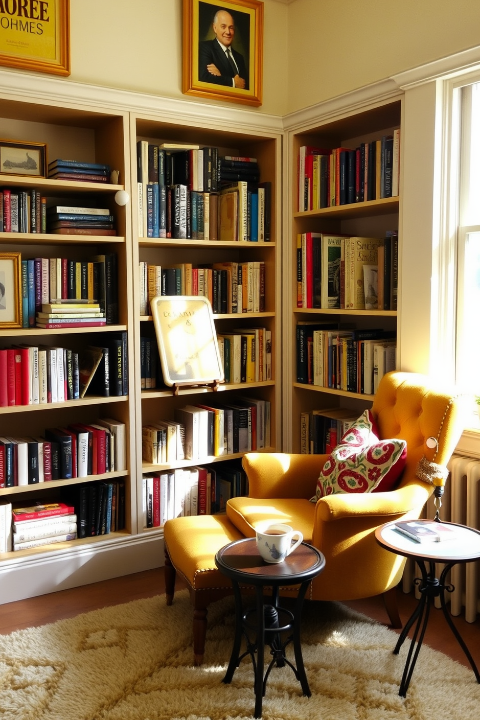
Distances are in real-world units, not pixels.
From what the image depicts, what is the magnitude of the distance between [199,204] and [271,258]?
0.51m

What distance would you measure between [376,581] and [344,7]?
2.62 m

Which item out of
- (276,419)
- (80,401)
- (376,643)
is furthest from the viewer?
(276,419)

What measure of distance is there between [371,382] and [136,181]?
4.77 ft

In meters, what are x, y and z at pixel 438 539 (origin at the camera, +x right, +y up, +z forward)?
(0.65, -0.59, 2.23)

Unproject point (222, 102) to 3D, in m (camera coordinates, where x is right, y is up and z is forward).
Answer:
(-0.09, 1.29, 3.40)

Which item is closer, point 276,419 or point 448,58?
point 448,58

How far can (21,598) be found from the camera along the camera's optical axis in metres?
3.01

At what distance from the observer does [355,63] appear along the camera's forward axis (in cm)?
319

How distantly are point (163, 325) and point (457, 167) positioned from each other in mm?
1517

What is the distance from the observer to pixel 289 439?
3.74m

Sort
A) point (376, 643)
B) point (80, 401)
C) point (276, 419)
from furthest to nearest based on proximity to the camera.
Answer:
point (276, 419) > point (80, 401) > point (376, 643)

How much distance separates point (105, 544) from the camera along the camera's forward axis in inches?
126

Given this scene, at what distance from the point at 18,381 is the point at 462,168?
211 cm

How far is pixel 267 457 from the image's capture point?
3015 millimetres

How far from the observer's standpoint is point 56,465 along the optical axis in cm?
311

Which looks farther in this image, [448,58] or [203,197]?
[203,197]

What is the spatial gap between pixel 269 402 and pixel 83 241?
135 cm

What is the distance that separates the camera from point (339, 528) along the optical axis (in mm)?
2404

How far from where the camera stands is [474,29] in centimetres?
260

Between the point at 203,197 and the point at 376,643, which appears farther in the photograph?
the point at 203,197

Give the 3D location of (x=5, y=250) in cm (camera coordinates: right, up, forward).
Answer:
(-110, 52, 319)

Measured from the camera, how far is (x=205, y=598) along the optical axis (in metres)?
2.42
